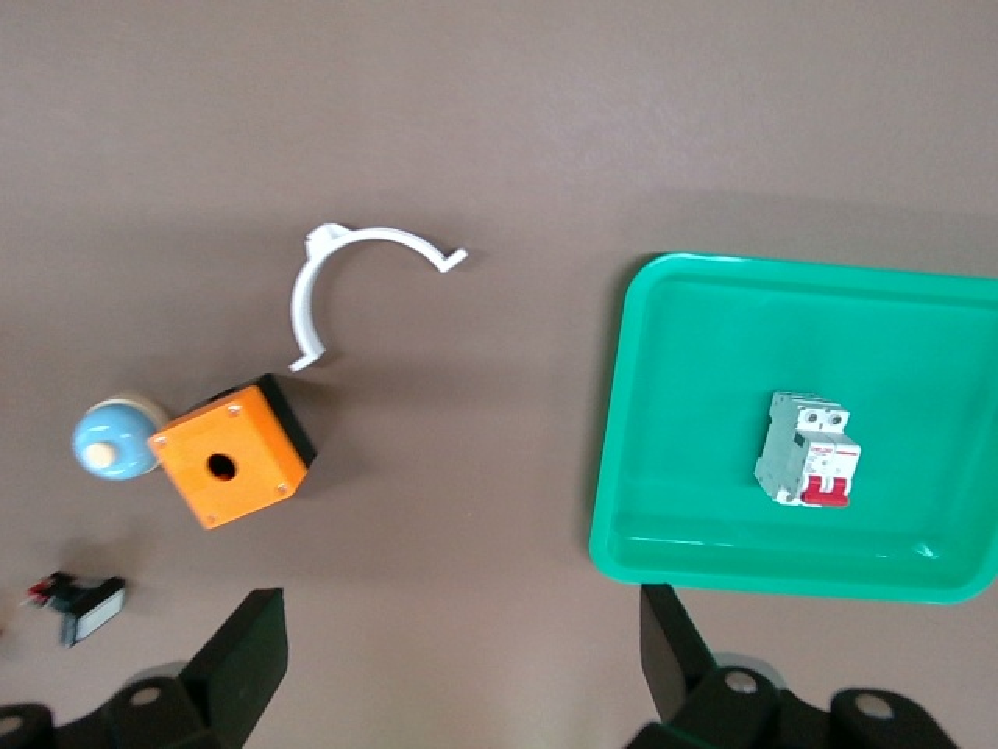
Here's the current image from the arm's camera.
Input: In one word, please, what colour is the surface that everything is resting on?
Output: Brownish-grey
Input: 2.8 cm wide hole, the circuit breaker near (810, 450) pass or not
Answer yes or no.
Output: No
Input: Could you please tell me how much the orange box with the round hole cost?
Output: I'm sorry, but the photo can't show what the box cost.
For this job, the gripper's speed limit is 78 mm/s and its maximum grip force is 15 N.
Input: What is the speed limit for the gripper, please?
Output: 78 mm/s
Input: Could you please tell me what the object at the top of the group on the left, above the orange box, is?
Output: A white curved plastic clip
